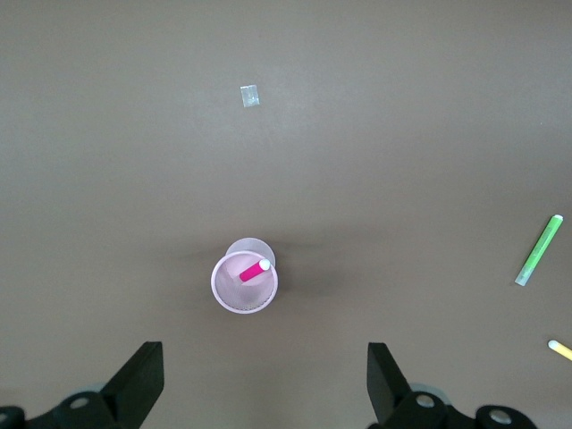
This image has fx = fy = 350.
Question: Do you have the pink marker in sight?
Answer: yes

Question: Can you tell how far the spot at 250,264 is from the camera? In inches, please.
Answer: 20.6in

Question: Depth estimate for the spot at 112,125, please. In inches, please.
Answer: 20.4in

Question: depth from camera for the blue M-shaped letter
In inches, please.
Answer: I can't see the blue M-shaped letter here.

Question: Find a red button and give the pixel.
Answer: This photo doesn't show any red button.

